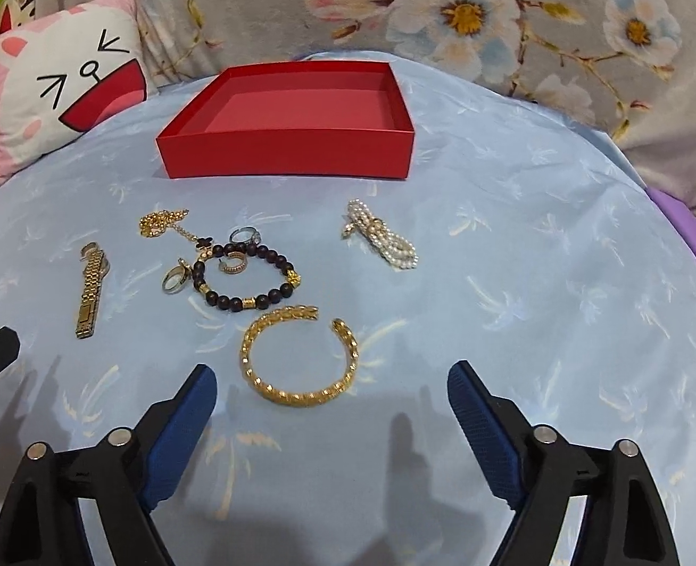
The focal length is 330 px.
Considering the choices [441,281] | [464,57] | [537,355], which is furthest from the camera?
[464,57]

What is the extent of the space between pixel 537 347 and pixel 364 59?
507 millimetres

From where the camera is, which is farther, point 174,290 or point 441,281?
point 441,281

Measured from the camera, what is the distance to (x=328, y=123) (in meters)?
0.360

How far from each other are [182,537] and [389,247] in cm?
20.5

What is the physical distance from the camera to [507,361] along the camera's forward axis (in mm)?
168

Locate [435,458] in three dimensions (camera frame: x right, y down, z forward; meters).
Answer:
(0.041, 0.080, 0.131)

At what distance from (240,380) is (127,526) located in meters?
0.115

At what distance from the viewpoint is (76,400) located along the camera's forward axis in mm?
128

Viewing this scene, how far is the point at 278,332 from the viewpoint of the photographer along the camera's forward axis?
0.174 metres

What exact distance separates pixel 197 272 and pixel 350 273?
98 millimetres

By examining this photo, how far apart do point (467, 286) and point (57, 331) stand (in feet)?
0.916

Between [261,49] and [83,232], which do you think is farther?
[261,49]

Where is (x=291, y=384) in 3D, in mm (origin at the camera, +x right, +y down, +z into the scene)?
(-27, 50, 153)

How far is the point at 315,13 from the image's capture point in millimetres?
412

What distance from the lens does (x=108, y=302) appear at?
6.94 inches

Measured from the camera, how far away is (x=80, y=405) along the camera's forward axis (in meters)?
0.126

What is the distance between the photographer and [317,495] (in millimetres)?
117

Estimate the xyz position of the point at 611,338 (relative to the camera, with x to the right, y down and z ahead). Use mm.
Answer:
(193, 41, 180)

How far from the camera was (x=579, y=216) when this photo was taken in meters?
0.280

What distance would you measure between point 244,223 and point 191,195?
0.248 ft

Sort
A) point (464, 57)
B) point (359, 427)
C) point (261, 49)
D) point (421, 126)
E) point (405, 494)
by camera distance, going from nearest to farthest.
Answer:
point (405, 494), point (359, 427), point (421, 126), point (464, 57), point (261, 49)

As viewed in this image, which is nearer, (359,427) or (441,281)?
(359,427)
